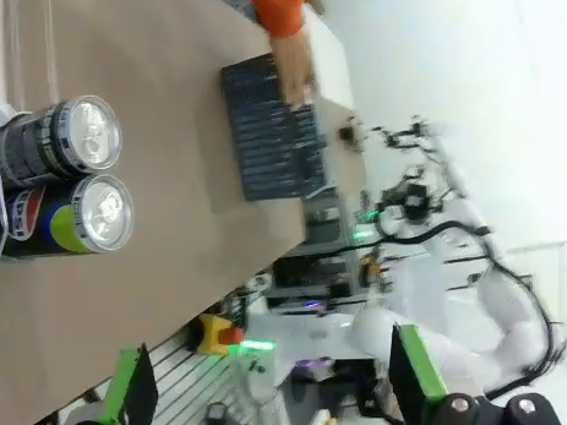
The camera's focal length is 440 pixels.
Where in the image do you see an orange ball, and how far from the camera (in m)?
not in the image
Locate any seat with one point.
not in frame
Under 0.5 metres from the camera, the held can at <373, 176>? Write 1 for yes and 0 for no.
not in the image
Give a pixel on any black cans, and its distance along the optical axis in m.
<50, 176>, 0.29 metres
